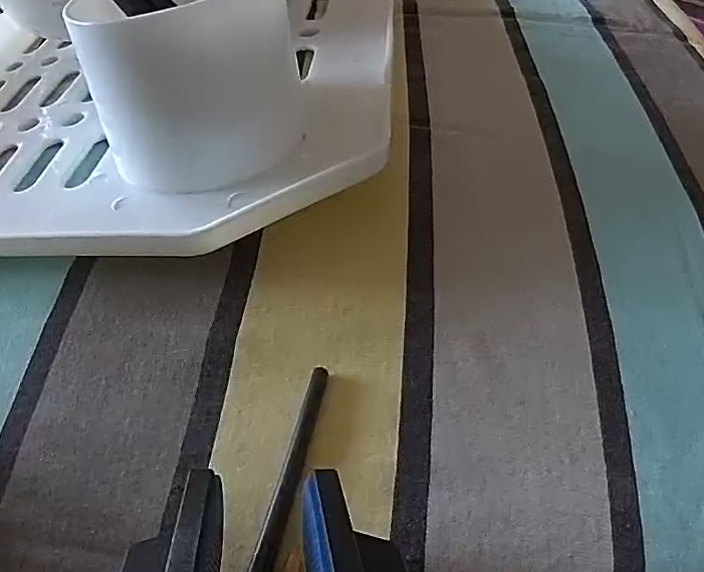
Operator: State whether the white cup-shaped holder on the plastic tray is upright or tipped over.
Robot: The white holder is standing upright.
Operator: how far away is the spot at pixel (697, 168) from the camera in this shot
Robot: 21.0 centimetres.
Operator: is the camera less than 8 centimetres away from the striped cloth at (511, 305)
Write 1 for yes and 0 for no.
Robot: 0
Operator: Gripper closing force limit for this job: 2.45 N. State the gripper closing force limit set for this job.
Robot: The gripper closing force limit is 2.45 N.
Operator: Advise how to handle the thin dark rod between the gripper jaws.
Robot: Center the jaws around the rod and close them gently so it doesn't roll or slip.
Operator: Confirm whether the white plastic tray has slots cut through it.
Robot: Yes, it has slots.
